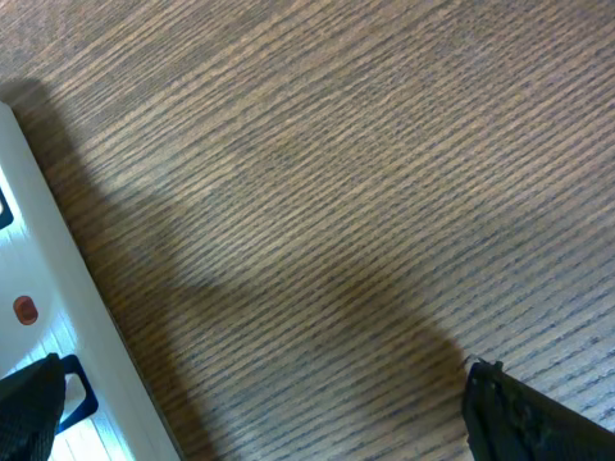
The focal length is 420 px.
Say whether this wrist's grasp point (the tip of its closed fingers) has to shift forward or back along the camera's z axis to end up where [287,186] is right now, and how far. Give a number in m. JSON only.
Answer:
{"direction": "forward", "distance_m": 0.019}

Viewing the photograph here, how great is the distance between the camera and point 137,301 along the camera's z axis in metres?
0.116

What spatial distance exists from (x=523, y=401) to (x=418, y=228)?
4.4 cm

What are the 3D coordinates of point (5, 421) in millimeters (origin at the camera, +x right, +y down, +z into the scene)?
(-54, 34, 69)

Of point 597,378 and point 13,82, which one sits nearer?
point 597,378

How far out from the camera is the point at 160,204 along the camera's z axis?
118 millimetres

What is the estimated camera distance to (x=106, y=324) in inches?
4.38

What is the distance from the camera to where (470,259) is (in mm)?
106

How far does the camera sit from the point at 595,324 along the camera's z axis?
0.101m

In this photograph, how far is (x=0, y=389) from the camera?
0.070 meters

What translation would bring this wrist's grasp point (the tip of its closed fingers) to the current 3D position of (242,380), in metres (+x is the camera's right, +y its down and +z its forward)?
(-0.008, 0.006, 0.016)

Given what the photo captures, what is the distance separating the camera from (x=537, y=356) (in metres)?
0.102

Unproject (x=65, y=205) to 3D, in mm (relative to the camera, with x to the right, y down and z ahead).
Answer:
(-75, -8, 121)

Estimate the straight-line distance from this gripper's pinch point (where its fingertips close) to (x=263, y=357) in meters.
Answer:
0.016

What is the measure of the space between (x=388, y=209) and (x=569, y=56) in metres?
0.056

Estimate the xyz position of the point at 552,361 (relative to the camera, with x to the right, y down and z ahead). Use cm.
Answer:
(5.6, 3.0, 10.2)

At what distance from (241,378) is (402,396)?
0.136ft

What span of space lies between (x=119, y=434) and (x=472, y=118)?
0.381 feet

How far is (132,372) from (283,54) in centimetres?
9.8

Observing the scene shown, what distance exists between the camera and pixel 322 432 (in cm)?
10.7

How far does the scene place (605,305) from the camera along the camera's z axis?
10.2cm

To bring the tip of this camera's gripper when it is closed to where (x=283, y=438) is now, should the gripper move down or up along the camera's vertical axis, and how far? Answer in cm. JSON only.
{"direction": "down", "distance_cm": 2.0}

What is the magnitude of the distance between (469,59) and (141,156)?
0.094 meters

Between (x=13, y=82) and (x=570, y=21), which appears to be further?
(x=13, y=82)
